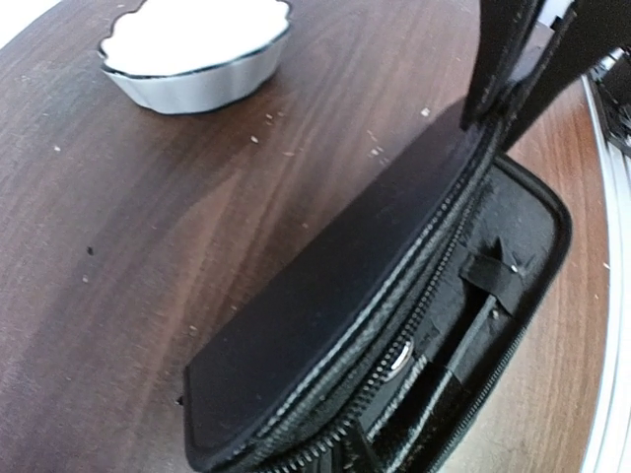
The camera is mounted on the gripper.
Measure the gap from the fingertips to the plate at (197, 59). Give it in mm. 186
